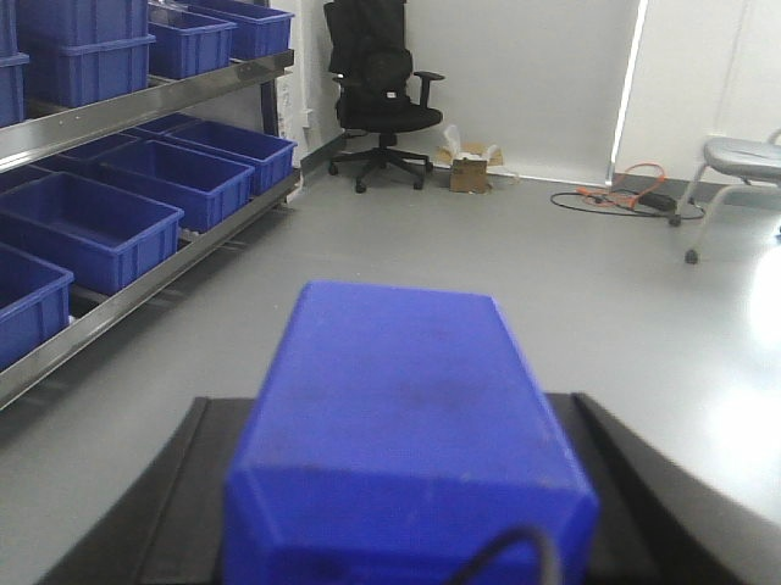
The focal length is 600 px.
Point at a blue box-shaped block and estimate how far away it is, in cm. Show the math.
Position in the image: (403, 438)
Edges: (243, 433), (563, 433)
Size in pixels = 563 - 243 = 320 px
Actual size ≈ 4.1 cm
Depth = focal length × actual size / size in pixels = 600 × 4.1 / 320 = 7.7 cm
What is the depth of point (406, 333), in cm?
10.2
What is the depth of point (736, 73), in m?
2.90
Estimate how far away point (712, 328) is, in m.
2.07
